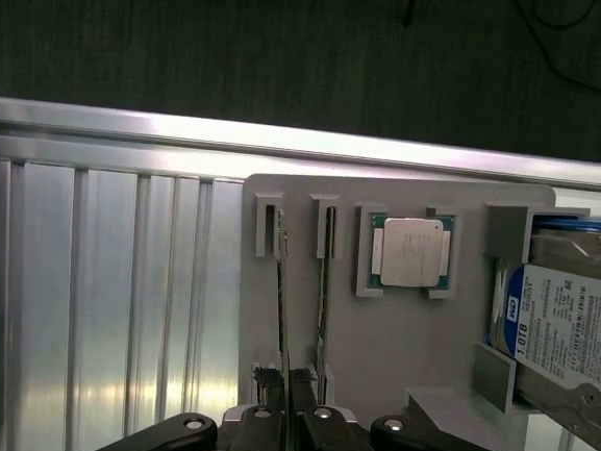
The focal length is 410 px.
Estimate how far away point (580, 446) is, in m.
0.304
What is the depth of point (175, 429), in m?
0.098
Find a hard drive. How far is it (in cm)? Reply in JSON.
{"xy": [559, 332], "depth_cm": 21.2}
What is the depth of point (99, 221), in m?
0.263
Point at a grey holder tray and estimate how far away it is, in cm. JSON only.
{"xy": [404, 343], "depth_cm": 27.5}
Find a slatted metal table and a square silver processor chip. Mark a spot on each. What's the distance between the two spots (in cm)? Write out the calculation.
Slatted metal table: at (122, 311), depth ≈ 27.1 cm
Square silver processor chip: at (412, 253), depth ≈ 25.5 cm
Difference across the image ≈ 19.0 cm
Depth difference = 27.1 - 25.5 = 1.6 cm
Straight-line distance = √(difference across the image² + depth difference²) = √(19.0² + 1.6²) = 19.1 cm
